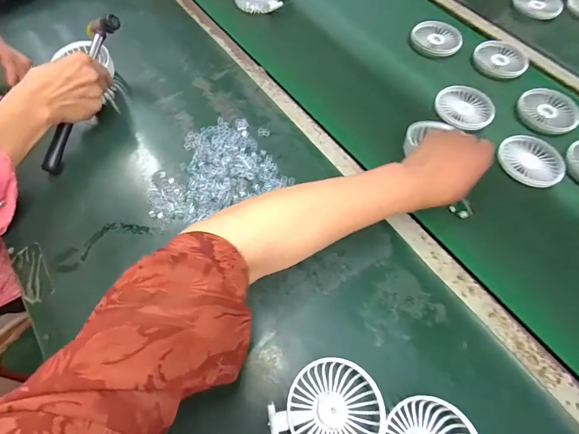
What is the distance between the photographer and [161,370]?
0.606 feet

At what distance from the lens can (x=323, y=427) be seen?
0.332 meters

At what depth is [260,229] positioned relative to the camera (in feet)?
0.929

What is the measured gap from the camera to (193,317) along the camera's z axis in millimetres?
211

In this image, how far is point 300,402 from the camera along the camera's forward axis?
341 mm

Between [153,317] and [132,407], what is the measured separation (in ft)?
0.157

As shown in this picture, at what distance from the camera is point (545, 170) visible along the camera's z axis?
49.8 cm

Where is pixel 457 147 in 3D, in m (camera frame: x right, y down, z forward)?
(0.186, -0.077, 0.383)

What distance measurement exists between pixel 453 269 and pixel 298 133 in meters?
0.277

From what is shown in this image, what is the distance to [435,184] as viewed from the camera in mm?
375

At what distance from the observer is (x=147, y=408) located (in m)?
0.175

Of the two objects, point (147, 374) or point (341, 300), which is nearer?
point (147, 374)

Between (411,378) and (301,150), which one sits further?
(301,150)

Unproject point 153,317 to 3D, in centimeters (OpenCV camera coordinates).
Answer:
(-8.2, 6.0, 19.9)

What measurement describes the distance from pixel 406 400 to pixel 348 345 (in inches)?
2.90

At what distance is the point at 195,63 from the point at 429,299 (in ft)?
1.657

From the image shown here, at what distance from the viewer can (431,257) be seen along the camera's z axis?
424mm

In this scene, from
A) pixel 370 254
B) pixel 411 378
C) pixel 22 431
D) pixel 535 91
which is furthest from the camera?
pixel 535 91

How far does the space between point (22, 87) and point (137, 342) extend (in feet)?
1.262

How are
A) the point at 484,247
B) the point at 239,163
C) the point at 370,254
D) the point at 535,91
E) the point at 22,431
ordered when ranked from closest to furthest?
the point at 22,431 < the point at 370,254 < the point at 239,163 < the point at 535,91 < the point at 484,247

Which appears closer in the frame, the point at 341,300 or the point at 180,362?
the point at 180,362

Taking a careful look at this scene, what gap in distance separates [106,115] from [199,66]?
0.170 m

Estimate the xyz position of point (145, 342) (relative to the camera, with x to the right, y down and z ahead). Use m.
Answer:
(-0.082, 0.071, 0.189)
